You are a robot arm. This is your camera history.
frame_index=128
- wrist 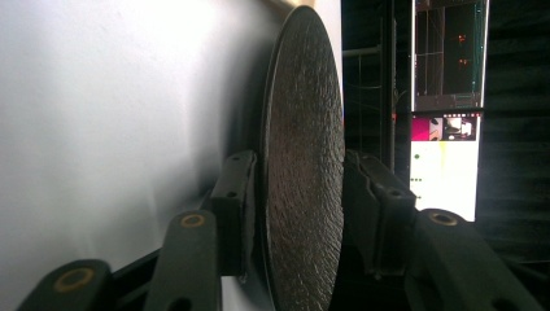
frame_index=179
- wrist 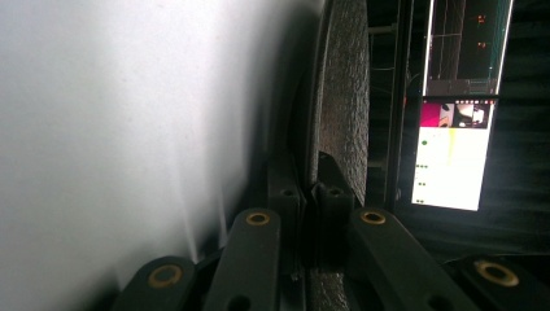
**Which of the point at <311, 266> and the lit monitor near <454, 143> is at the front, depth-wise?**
the point at <311, 266>

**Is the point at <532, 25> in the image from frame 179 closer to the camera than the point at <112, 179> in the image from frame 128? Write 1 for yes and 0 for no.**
0

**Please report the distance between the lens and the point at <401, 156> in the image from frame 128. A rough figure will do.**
approximately 158 cm

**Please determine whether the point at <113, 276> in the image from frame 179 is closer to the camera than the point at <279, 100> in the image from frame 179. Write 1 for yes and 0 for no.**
1

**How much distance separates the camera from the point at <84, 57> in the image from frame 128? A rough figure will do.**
approximately 7 cm

